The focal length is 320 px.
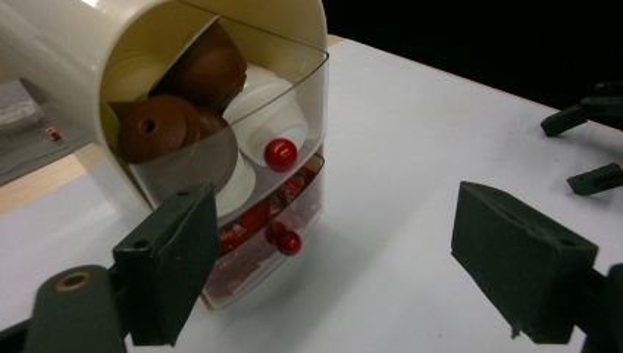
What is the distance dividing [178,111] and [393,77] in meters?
0.407

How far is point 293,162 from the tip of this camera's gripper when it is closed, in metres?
0.056

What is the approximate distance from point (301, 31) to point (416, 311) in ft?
0.699

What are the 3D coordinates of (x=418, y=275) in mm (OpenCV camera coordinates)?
(87, 81, 262)

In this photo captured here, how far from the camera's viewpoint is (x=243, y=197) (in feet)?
0.554

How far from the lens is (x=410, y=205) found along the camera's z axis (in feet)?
1.029

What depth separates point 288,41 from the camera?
0.197 m

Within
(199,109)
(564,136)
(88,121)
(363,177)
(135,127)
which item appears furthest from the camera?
(564,136)

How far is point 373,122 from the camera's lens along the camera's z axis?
16.12 inches

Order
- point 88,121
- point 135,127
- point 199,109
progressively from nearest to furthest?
1. point 88,121
2. point 135,127
3. point 199,109

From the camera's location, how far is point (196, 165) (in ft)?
0.446

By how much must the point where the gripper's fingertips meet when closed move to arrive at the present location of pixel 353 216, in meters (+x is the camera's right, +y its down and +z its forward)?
(0.030, 0.031, 0.191)

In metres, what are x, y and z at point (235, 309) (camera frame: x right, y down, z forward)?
(-0.058, 0.102, 0.244)

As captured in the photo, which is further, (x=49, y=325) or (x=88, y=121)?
(x=88, y=121)

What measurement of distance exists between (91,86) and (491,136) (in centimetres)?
40.9

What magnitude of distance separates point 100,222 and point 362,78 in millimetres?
387

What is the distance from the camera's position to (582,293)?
0.209 feet

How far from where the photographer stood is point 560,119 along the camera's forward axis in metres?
0.367

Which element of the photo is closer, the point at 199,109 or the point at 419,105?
the point at 199,109

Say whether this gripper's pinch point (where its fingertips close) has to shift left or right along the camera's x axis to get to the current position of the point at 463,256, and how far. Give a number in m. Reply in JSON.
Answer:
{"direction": "right", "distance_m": 0.034}

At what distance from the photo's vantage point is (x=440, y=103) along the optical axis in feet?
1.440

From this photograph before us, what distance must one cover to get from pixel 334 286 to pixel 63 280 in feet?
0.711

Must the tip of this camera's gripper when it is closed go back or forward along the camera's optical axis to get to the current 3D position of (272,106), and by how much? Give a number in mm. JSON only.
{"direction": "forward", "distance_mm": 46}

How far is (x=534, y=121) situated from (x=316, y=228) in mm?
328

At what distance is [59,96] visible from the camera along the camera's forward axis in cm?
12.6

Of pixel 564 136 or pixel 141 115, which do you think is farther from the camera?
pixel 564 136

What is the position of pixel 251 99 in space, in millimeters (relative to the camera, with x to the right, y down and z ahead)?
(-34, -44, 180)
